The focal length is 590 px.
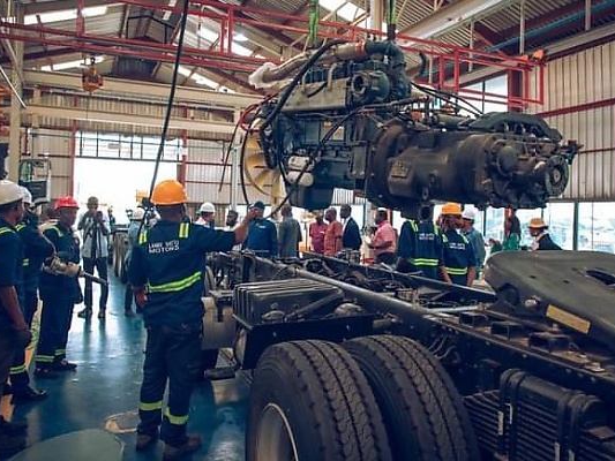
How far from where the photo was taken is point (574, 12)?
36.9 ft

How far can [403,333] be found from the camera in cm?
291

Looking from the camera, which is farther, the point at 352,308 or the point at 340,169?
the point at 340,169

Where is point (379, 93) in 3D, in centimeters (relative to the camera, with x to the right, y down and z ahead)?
(41, -78, 341)

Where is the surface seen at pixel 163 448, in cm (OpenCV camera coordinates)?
(-93, 141, 380)

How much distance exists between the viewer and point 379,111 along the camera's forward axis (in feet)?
11.1

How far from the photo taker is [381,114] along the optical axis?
11.2ft

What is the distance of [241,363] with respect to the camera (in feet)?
10.9

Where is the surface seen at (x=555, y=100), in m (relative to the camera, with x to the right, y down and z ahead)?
(5.23, -2.74, 12.65)

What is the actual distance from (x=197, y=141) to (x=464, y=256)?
19667mm

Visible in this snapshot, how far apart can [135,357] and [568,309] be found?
15.7 feet

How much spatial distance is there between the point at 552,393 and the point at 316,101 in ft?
7.86

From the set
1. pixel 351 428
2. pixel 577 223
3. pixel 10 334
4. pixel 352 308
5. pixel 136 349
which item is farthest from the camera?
pixel 577 223

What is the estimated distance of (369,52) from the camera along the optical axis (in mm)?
3518

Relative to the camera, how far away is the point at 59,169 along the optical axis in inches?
888

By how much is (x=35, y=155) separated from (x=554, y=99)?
14.9 meters

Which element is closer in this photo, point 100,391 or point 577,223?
point 100,391

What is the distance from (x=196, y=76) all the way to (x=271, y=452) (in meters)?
20.7

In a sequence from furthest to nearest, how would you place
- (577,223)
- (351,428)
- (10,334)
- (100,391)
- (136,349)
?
(577,223), (136,349), (100,391), (10,334), (351,428)

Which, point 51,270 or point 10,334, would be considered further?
point 51,270

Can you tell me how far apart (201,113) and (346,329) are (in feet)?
70.5

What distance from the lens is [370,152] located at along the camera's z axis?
3.31 meters

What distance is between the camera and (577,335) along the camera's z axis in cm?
209
